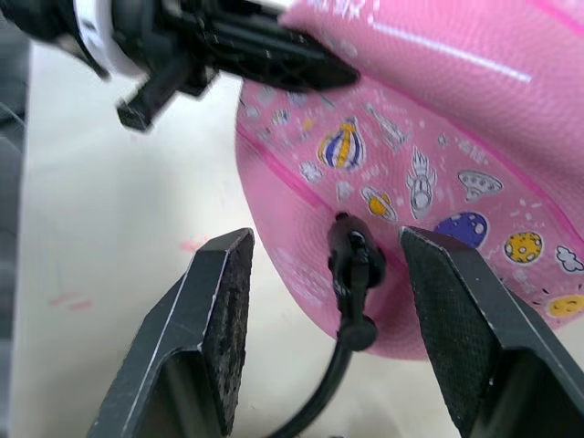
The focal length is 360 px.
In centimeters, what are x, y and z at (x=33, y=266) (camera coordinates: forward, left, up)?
(27.1, 20.0, -4.0)

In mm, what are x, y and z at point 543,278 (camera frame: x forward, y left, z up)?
(109, -78, -20)

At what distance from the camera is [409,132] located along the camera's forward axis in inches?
5.92

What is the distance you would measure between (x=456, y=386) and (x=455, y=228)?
7.6cm

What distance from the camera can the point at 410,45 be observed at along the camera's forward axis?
0.385ft

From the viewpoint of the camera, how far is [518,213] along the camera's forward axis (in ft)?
0.382

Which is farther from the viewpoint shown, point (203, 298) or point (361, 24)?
point (361, 24)

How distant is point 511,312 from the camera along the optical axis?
6.1 centimetres

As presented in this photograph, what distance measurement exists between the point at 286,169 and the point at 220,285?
4.86 inches

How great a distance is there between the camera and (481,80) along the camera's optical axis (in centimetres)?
10.8

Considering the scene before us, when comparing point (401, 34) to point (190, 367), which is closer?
point (190, 367)

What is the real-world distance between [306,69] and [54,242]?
0.246 meters

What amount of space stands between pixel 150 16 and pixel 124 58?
1.14 inches

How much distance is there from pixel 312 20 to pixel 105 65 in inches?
4.03

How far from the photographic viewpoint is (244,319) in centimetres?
8.1

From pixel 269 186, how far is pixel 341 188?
40mm

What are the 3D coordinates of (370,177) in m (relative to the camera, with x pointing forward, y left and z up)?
(0.161, -0.035, 0.017)

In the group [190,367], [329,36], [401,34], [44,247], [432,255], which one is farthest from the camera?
[44,247]

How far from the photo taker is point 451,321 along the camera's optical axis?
0.070 m

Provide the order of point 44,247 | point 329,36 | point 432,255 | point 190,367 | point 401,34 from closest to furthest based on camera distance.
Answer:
point 190,367 < point 432,255 < point 401,34 < point 329,36 < point 44,247

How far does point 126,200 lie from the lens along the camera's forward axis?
29.3 cm

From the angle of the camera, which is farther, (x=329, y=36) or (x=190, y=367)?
(x=329, y=36)

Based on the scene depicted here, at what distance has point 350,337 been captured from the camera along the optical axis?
0.339 ft
